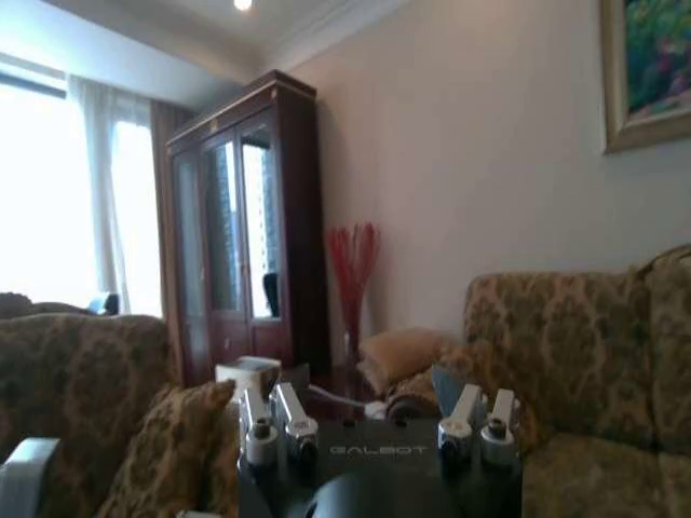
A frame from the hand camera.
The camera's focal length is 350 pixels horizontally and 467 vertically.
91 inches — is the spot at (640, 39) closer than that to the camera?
yes
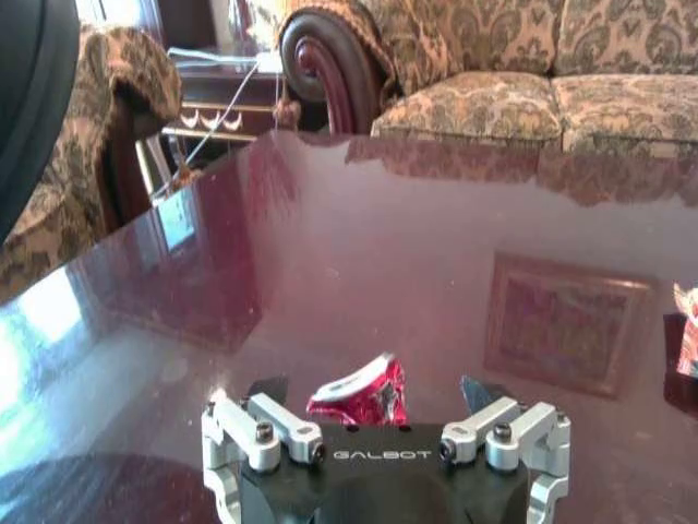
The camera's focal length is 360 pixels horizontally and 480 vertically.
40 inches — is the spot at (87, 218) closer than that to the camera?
yes
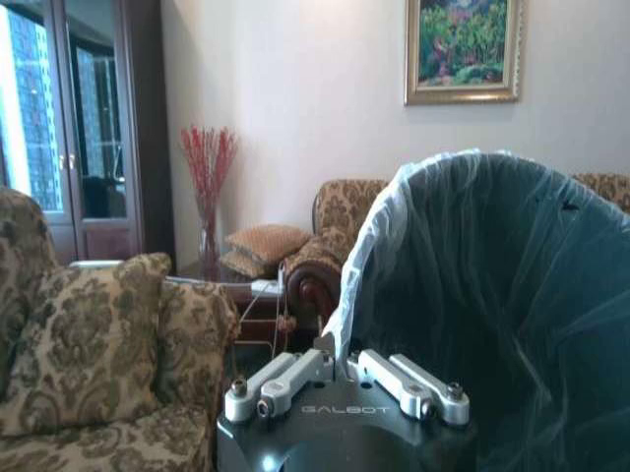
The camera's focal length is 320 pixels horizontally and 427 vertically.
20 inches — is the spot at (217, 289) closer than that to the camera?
no
